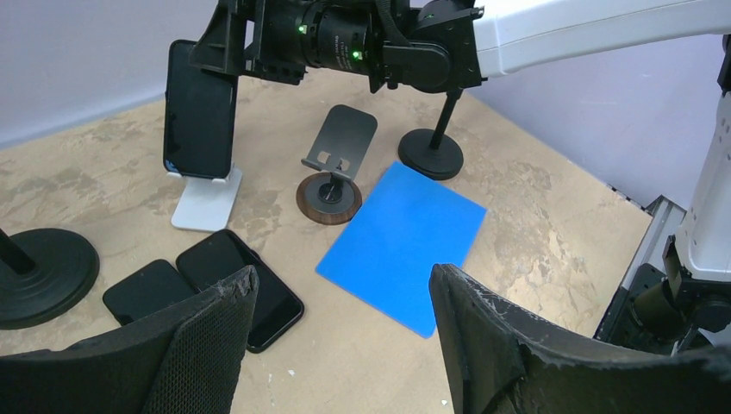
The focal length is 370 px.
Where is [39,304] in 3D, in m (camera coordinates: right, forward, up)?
(-0.325, 0.359, -0.092)

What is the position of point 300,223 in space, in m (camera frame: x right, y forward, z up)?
(-0.095, 0.498, -0.018)

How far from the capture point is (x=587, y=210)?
632mm

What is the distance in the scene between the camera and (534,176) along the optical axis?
0.66 m

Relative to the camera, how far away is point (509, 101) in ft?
2.60

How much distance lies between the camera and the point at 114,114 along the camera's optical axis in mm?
568

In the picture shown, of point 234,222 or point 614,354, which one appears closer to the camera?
point 614,354

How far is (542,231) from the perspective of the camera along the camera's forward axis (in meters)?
0.58

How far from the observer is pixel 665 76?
1.934ft

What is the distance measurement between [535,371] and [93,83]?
675 mm

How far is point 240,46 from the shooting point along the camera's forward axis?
351mm

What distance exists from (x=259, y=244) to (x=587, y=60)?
2.095ft

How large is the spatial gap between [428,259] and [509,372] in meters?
0.42

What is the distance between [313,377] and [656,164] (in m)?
0.69

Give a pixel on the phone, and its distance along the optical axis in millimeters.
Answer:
[200,108], 417 millimeters

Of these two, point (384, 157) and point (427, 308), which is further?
point (384, 157)

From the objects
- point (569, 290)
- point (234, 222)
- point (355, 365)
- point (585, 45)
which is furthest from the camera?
point (569, 290)

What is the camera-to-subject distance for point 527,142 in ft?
2.36
